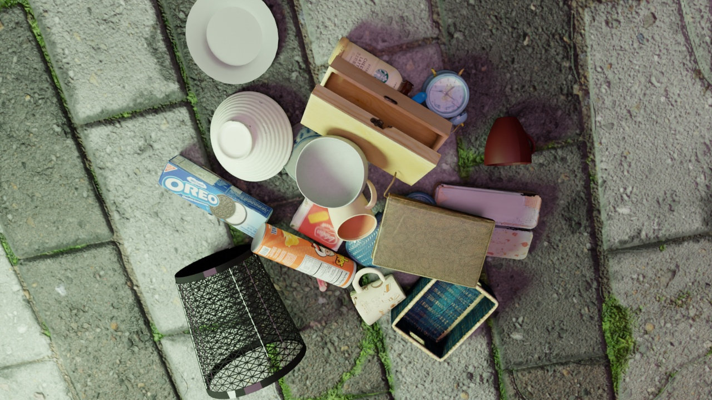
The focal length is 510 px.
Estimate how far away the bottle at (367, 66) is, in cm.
95.0
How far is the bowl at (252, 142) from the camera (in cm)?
97.0
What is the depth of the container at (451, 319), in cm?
108.4
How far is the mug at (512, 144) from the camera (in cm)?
97.7
